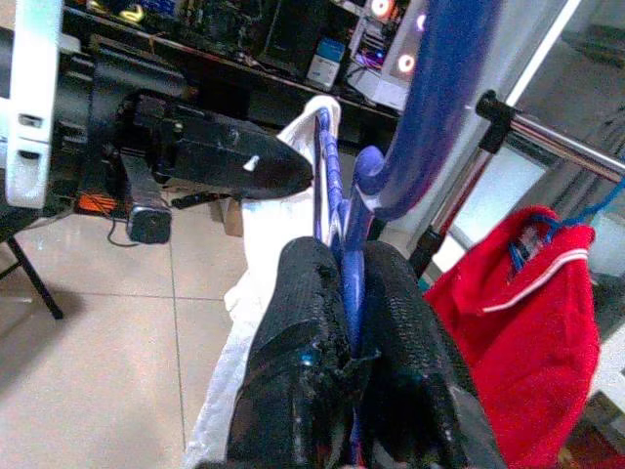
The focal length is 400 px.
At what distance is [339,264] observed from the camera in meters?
0.080

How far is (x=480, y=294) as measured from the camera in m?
0.496

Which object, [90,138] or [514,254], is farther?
[514,254]

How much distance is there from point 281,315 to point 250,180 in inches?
4.46

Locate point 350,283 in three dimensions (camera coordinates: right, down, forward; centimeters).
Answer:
(0.8, 1.0, 7.5)

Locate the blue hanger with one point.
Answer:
(337, 186)

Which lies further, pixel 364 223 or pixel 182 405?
pixel 182 405

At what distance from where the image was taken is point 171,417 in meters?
0.923

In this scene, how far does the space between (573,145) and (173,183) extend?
443mm

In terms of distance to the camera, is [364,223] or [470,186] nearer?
[364,223]

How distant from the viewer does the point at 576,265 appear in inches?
13.66

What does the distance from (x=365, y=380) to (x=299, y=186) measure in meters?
0.129

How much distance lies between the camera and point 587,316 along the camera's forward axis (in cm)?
30.2

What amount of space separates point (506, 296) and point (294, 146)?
301mm

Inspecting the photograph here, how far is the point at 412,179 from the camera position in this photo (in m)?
0.058

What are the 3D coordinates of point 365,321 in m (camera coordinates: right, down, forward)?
(0.010, 0.016, 0.070)

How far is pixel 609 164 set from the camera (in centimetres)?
39.6

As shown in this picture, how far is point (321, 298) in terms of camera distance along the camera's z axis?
67 millimetres
